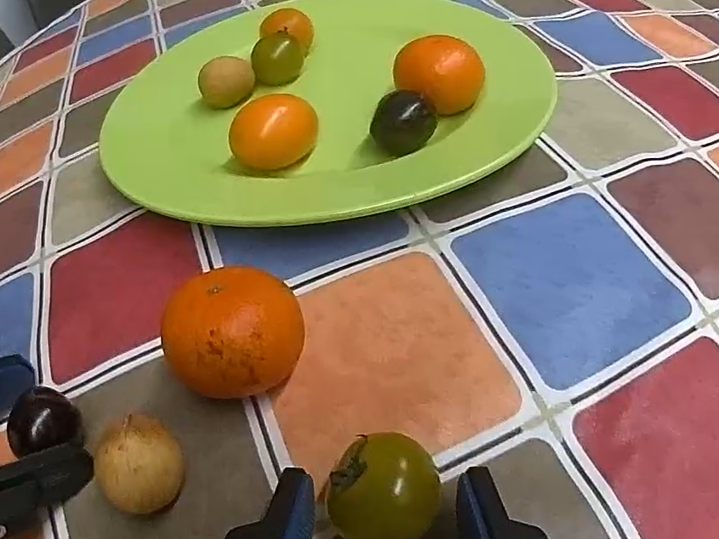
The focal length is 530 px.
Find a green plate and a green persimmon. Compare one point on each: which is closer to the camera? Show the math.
Green plate: pixel (462, 163), depth ≈ 17.8 cm
Green persimmon: pixel (385, 490), depth ≈ 11.3 cm
Compare the depths: 11.3 < 17.8
Closer: green persimmon
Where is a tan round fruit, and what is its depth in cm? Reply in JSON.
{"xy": [139, 464], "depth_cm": 12.0}
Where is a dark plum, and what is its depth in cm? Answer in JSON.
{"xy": [44, 422], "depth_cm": 12.9}
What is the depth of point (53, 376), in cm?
16.1
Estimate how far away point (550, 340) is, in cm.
15.8
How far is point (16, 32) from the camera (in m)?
0.700
